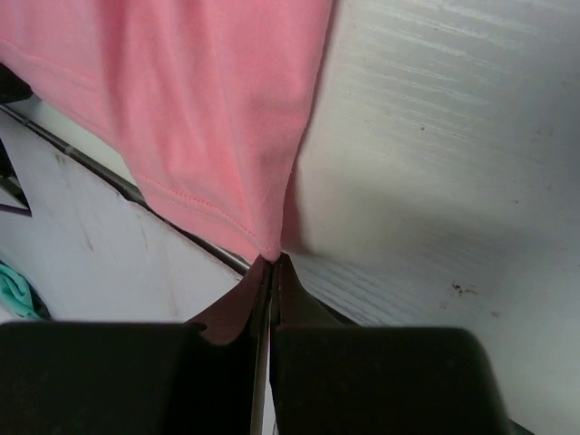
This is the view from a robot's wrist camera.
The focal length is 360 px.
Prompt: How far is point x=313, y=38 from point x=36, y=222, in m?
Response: 0.356

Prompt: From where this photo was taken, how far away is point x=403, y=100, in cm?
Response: 9.5

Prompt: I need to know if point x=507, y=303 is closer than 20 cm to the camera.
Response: yep

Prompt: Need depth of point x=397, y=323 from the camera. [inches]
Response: 5.3

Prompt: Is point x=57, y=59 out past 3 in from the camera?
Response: yep

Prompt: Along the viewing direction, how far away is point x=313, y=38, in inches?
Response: 3.8

